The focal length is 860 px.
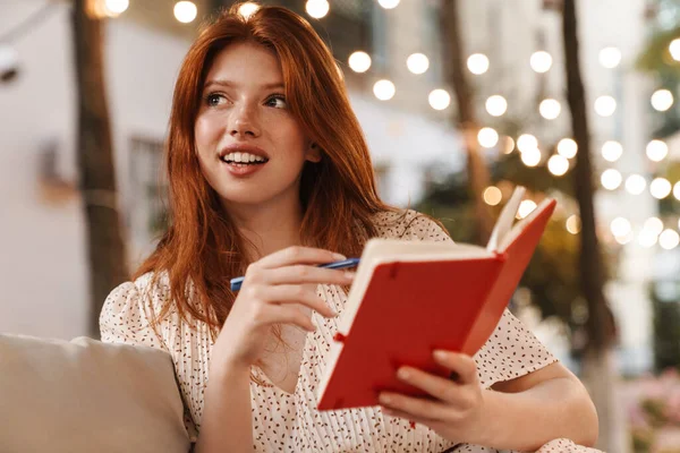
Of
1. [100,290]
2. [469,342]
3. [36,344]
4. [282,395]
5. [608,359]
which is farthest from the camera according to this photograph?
[608,359]

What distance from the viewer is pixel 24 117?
475cm

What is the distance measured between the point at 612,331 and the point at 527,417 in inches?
102

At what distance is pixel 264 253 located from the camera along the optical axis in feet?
5.12

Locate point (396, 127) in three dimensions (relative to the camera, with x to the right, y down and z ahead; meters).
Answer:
(0.55, -0.97, 8.34)

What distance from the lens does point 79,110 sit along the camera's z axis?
290 centimetres

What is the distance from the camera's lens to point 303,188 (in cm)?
167

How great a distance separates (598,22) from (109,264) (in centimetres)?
638

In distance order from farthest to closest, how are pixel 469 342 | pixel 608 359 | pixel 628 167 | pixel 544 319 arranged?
pixel 628 167 → pixel 544 319 → pixel 608 359 → pixel 469 342

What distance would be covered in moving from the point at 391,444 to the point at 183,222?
1.78 ft

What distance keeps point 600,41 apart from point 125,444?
7.64m

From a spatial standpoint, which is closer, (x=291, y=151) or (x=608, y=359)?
(x=291, y=151)

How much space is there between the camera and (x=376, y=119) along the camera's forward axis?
8.18 m

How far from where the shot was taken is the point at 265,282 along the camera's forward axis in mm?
1012

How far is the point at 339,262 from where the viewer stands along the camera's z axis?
39.4 inches

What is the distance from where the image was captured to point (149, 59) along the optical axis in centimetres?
556

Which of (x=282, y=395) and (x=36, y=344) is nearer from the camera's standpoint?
(x=36, y=344)

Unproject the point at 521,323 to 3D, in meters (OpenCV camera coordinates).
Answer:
(0.31, 0.17, 1.46)

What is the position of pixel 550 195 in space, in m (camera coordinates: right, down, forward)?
(1.24, -0.18, 5.05)

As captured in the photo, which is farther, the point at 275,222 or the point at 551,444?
the point at 275,222

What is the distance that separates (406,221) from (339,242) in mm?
135

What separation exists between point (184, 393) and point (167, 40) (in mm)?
4672

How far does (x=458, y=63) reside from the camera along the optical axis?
4176 millimetres
